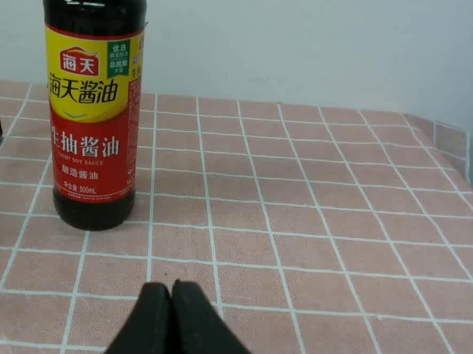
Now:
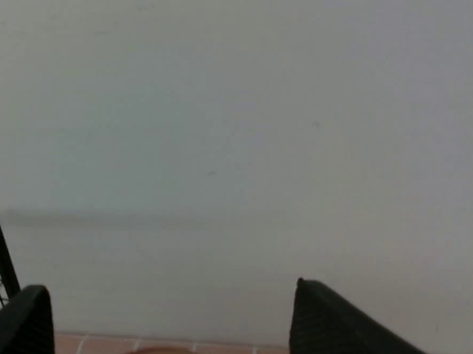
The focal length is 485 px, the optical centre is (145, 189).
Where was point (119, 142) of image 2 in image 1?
out of view
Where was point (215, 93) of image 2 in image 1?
out of view
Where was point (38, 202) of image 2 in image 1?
out of view
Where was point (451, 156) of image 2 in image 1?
out of view
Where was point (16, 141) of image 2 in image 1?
out of view
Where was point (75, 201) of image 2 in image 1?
out of view
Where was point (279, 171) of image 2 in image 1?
out of view
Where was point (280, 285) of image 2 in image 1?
hidden
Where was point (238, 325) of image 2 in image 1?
hidden
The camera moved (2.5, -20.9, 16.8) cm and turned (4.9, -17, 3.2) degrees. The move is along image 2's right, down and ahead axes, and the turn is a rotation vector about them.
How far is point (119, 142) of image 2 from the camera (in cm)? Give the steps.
In image 1: out of view, so can't triangulate
Depth ≈ 32.9 cm
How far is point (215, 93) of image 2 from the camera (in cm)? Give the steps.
In image 1: out of view, so can't triangulate
Depth ≈ 29.3 cm
